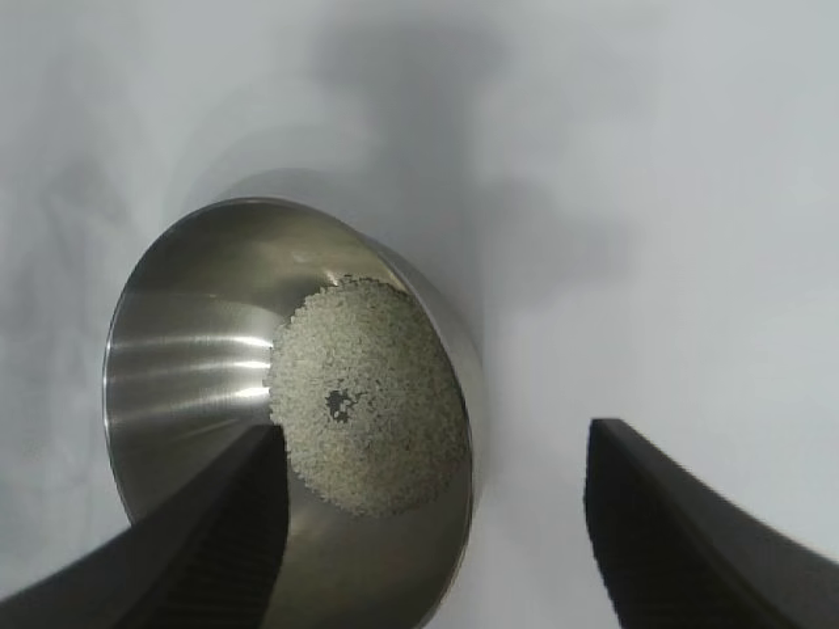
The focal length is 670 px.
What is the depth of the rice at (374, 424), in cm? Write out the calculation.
True size ≈ 12.1 cm
Edges: (321, 290), (407, 508)
Apparent size = sqrt((407 - 321)^2 + (508 - 290)^2) = 234 px
Distance = focal length * true size / apparent size = 670 * 12.1 / 234 = 34.6 cm
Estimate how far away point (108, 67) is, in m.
0.436
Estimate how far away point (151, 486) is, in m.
0.314
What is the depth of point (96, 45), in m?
0.441
